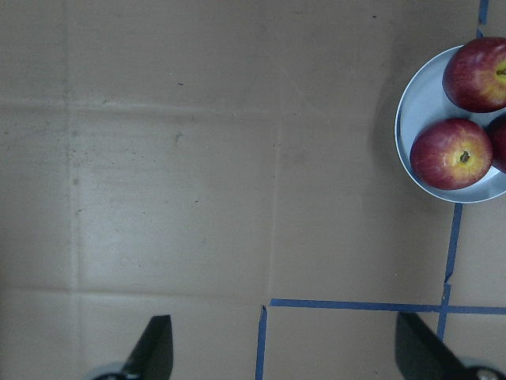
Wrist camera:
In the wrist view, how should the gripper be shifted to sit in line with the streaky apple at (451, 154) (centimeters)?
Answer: 19.3 centimetres to the right, 7.4 centimetres up
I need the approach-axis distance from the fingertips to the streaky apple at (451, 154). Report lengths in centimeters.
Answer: 23.0 centimetres
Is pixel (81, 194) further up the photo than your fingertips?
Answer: yes
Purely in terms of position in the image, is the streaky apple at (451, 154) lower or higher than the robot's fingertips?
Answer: higher
